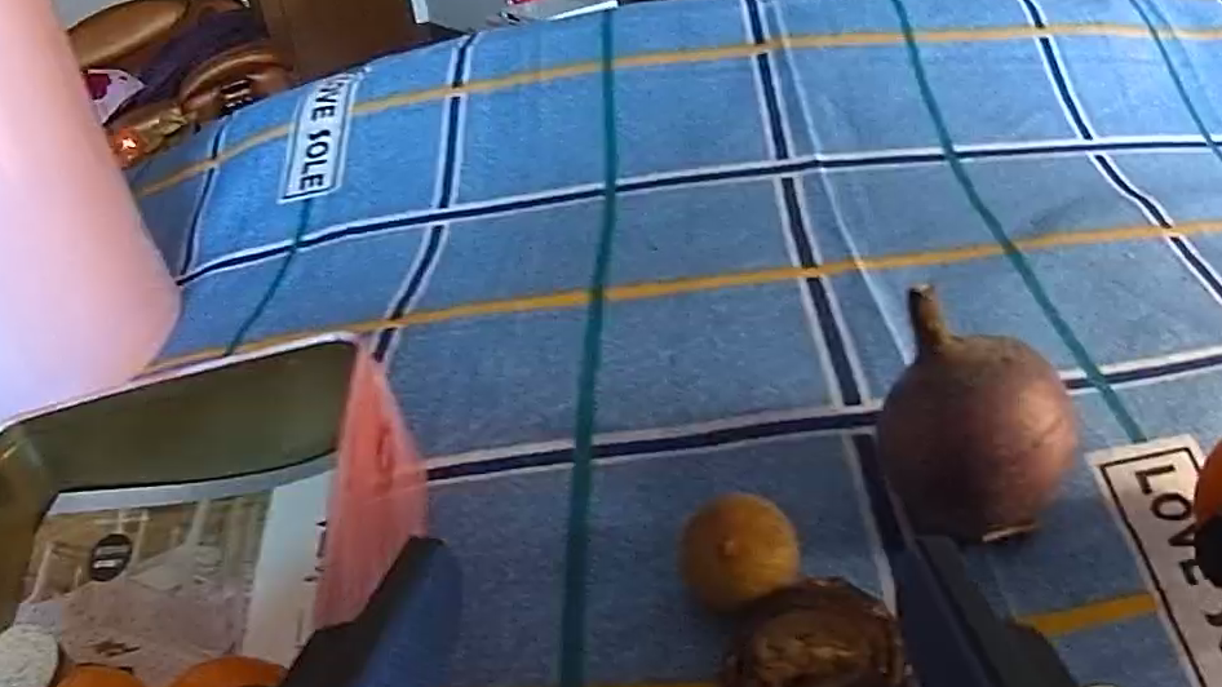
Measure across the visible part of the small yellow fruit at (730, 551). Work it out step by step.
True size: about 2.7 cm
Opposite edges: (681, 576), (790, 522)
Size in the image = sqrt((790 - 681)^2 + (576 - 522)^2) = 122 px
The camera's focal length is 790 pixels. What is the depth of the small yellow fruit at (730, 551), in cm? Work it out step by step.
Depth = focal length * true size / size in the image = 790 * 2.7 / 122 = 17.5 cm
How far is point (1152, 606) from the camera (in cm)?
15.5
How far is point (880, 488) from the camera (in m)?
0.199
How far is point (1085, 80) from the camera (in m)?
0.361
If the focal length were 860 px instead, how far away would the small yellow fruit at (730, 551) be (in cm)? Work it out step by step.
Depth = focal length * true size / size in the image = 860 * 2.7 / 122 = 19.0 cm
